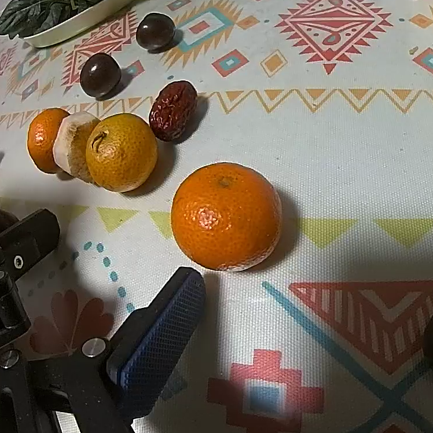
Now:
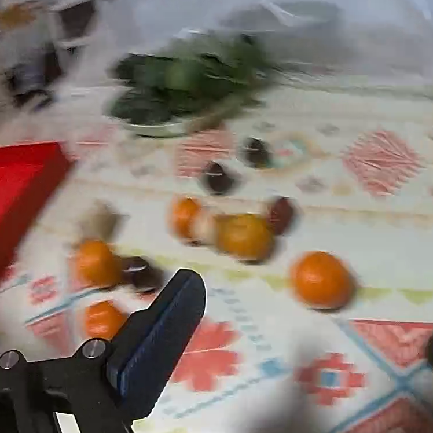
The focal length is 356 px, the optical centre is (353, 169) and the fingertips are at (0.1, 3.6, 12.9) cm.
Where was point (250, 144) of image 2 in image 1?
[148, 20]
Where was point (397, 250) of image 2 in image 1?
[363, 151]
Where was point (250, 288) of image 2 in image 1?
[131, 237]
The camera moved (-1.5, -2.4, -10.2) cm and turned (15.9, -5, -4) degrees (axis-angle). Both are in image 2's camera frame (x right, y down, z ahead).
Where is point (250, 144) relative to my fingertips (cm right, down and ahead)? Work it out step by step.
Match in image 1: (148, 20)
Lens distortion: too large to triangulate
Depth by eye ≈ 32.0 cm
Right of the camera ≈ -9.5 cm
Down from the camera ≈ -2.3 cm
From the fingertips = (right, down, depth) − fingertips = (-9.5, -2.3, 32.0) − (0.1, 3.6, 12.9) = (-9.6, -5.9, 19.1) cm
Between the fingers? no
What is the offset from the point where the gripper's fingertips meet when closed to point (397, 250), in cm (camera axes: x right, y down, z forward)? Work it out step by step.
Match in image 1: (363, 151)
Lens distortion: small
Without the rotation = (363, 151) rotated by (-15.9, 5, 4) degrees = (393, 253)
Disparity in x = 393 − 397 = -4 px, too small to triangulate
Depth by eye ≈ 24.8 cm
Right of the camera ≈ 3.2 cm
Down from the camera ≈ 5.8 cm
From the fingertips = (right, down, depth) − fingertips = (3.2, 5.8, 24.8) − (0.1, 3.6, 12.9) = (3.1, 2.2, 11.9) cm
Between the fingers? no
